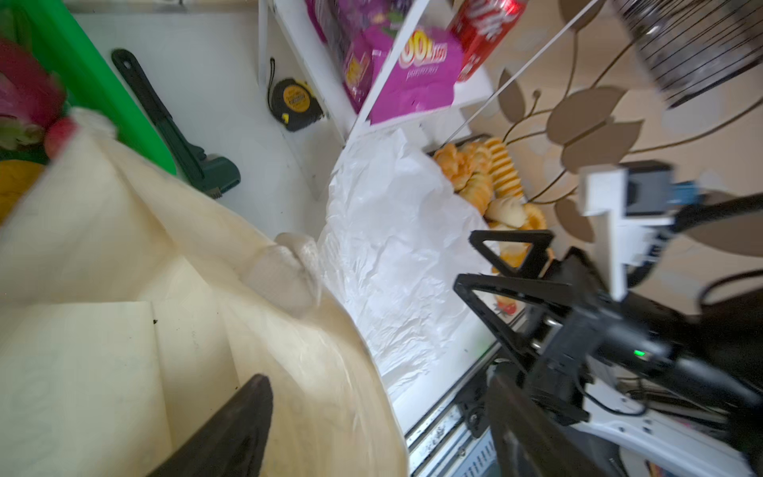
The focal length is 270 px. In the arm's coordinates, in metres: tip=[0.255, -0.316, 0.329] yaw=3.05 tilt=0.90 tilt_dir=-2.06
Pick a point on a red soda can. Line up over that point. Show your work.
Red soda can: pixel (483, 22)
Where the gripper would land: (279, 354)
Gap right in the image: about 0.155 m
Gap up in the image: about 0.336 m
Image right, in the arm's axes = (cos(yaw), sin(yaw)) = (cos(3.05), sin(3.05)) = (-0.996, 0.091)
Image up, in the arm's axes = (-sin(yaw), cos(yaw)) = (-0.091, -0.996)
Move = gap right * image right + gap up * image up = 0.155 * (-0.996, 0.091) + 0.336 * (-0.091, -0.996) = (-0.185, -0.321) m
Target = tip + move = (0.255, -0.316) + (-0.185, -0.321) = (0.070, -0.637) m
Length of the move = sqrt((-0.185)^2 + (-0.321)^2) = 0.370 m
Lined up already (within 0.02 m)? 0.370 >= 0.02, so no
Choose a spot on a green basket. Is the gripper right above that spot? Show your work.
Green basket: pixel (64, 50)
Where the gripper would land: (279, 354)
Gap right in the image: about -0.249 m
Gap up in the image: about 0.281 m
Image right, in the arm's axes = (cos(yaw), sin(yaw)) = (cos(3.05), sin(3.05)) = (-0.996, 0.091)
Image up, in the arm's axes = (-sin(yaw), cos(yaw)) = (-0.091, -0.996)
Move = gap right * image right + gap up * image up = -0.249 * (-0.996, 0.091) + 0.281 * (-0.091, -0.996) = (0.222, -0.303) m
Target = tip + move = (0.255, -0.316) + (0.222, -0.303) = (0.477, -0.619) m
Length of the move = sqrt(0.222^2 + (-0.303)^2) = 0.376 m
Lined up (within 0.02 m)? 0.376 >= 0.02, so no
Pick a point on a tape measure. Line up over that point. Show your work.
Tape measure: pixel (292, 103)
Where the gripper would land: (279, 354)
Gap right in the image: about -0.025 m (measured parallel to the ground, though from here the point appears right of the landing spot)
Gap up in the image: about 0.344 m
Image right, in the arm's axes = (cos(yaw), sin(yaw)) = (cos(3.05), sin(3.05)) = (-0.996, 0.091)
Image up, in the arm's axes = (-sin(yaw), cos(yaw)) = (-0.091, -0.996)
Move = gap right * image right + gap up * image up = -0.025 * (-0.996, 0.091) + 0.344 * (-0.091, -0.996) = (-0.006, -0.345) m
Target = tip + move = (0.255, -0.316) + (-0.006, -0.345) = (0.249, -0.661) m
Length of the move = sqrt((-0.006)^2 + (-0.345)^2) = 0.345 m
Lined up already (within 0.02 m)? 0.345 >= 0.02, so no
